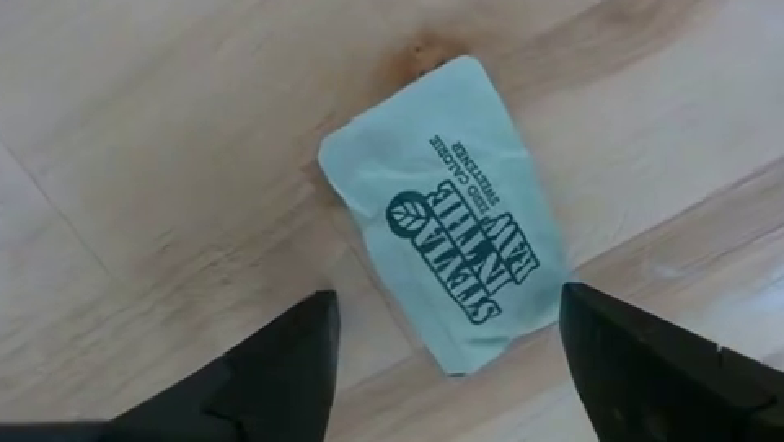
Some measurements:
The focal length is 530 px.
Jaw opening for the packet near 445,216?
Best guess: 33 mm.
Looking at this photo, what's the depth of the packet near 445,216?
Somewhere near 94 mm.
